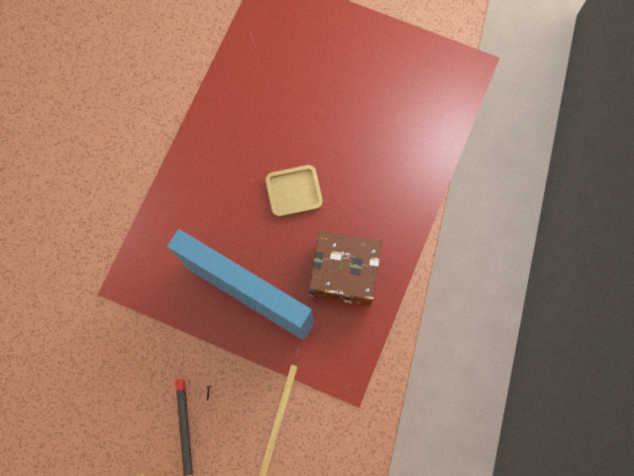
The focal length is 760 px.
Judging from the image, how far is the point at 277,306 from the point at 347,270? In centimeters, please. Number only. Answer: 14.1
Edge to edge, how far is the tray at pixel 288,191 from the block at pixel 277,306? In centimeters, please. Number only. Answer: 10.6
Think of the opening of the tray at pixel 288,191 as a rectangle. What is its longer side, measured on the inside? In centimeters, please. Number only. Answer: 6.4
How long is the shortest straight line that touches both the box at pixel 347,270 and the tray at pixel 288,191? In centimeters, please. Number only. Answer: 4.6
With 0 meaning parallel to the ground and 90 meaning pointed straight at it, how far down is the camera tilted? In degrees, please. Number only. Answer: 77
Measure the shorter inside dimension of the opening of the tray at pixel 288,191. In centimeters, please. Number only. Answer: 5.6
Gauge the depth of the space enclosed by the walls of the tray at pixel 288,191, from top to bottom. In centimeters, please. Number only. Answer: 1.0
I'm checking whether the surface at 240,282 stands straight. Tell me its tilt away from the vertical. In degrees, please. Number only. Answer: 89
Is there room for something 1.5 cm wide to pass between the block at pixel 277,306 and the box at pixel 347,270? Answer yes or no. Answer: Yes.
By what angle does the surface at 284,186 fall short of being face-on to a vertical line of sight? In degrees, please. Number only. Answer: 0
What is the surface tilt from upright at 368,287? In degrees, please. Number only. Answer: 90
